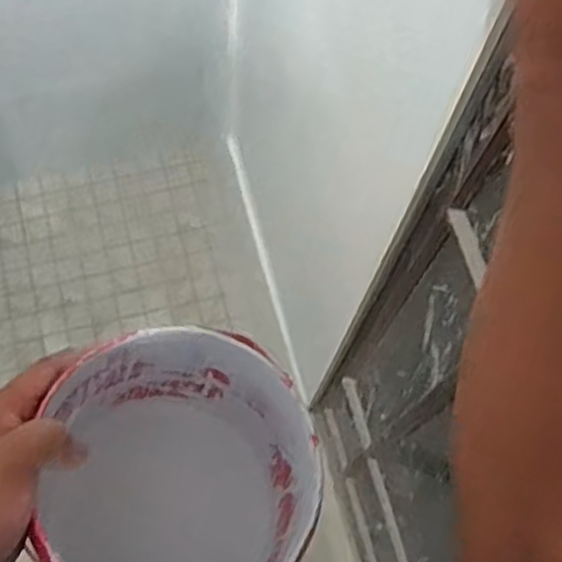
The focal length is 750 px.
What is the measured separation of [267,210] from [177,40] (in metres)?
0.671

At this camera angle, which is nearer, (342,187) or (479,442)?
(479,442)

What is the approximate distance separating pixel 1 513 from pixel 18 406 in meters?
0.065

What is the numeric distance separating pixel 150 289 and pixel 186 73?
0.715 metres

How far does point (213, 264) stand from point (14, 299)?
702mm

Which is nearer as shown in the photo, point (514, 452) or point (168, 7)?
point (514, 452)

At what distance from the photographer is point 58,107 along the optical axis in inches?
96.47

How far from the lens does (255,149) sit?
207.6 centimetres

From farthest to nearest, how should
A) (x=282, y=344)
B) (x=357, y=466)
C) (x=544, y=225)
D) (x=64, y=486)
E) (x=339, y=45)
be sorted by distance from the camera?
(x=282, y=344)
(x=339, y=45)
(x=357, y=466)
(x=64, y=486)
(x=544, y=225)

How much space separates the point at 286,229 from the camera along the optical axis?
2100 mm

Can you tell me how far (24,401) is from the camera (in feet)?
1.422

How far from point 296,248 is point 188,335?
1.624 m

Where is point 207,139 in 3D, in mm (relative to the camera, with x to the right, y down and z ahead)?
(-249, -474, 2548)

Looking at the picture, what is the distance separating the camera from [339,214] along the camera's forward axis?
6.678ft

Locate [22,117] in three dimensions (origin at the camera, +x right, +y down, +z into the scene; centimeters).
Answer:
(-84.3, -53.1, 243.6)

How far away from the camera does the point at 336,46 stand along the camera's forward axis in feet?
6.249

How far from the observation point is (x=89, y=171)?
101.84 inches

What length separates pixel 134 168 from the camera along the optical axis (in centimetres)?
258.6

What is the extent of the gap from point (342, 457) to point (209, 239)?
103.1 cm

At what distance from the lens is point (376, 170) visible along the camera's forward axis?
1972mm

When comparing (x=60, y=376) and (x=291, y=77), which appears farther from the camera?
(x=291, y=77)

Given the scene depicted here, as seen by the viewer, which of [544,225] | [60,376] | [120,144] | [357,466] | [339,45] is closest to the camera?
[544,225]

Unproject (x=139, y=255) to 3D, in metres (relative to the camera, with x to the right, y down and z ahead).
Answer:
(-0.491, -0.088, 2.595)
